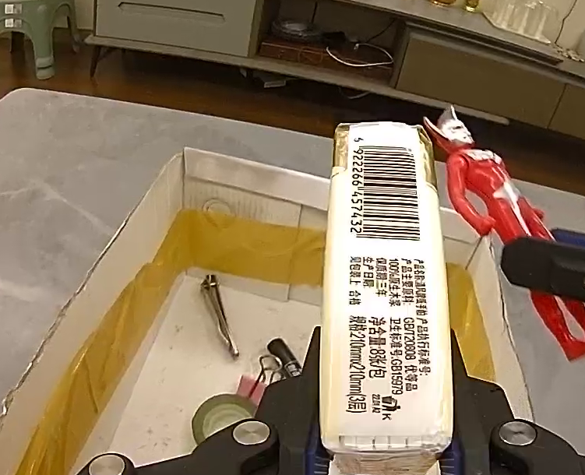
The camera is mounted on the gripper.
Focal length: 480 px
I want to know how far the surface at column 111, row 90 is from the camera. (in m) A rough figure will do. 1.63 m
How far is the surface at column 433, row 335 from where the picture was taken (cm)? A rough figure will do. 8 cm
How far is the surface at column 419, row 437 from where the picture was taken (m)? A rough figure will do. 0.07 m
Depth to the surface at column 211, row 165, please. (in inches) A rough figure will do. 13 in
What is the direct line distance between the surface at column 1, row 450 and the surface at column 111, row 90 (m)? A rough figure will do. 1.69 m
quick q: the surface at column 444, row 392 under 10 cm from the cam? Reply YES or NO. YES
